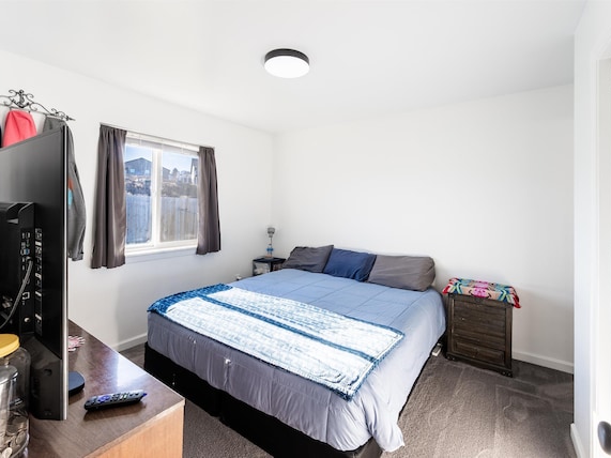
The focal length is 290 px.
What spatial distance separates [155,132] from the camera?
3.08 meters

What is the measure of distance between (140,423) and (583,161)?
2276 millimetres

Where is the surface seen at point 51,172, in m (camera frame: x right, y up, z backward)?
(-0.54, 0.12, -0.64)

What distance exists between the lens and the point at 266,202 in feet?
14.6

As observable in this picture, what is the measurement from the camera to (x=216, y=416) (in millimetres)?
1929

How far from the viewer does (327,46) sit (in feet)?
6.49

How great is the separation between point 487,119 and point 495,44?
1036 millimetres

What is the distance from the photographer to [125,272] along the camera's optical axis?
9.59 ft

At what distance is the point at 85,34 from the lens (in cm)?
196

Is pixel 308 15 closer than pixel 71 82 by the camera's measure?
Yes

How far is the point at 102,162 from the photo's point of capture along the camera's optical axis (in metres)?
2.70

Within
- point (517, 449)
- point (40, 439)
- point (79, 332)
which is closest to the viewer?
point (40, 439)

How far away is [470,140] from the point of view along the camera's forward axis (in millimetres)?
2887

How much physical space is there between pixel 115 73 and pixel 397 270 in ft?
10.4

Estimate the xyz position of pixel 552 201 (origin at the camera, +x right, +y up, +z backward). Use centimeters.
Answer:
(222, 24, -249)

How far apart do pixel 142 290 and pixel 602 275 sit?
3.58 meters

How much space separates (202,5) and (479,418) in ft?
10.2

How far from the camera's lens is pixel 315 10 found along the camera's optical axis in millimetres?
1633

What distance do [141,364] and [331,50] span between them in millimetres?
3006

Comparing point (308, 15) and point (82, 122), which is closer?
point (308, 15)

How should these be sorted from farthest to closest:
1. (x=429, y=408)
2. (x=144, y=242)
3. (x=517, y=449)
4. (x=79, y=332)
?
1. (x=144, y=242)
2. (x=429, y=408)
3. (x=517, y=449)
4. (x=79, y=332)

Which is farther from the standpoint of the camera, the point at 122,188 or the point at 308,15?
the point at 122,188

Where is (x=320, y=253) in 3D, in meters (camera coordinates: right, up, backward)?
(0.20, -0.31, -3.72)
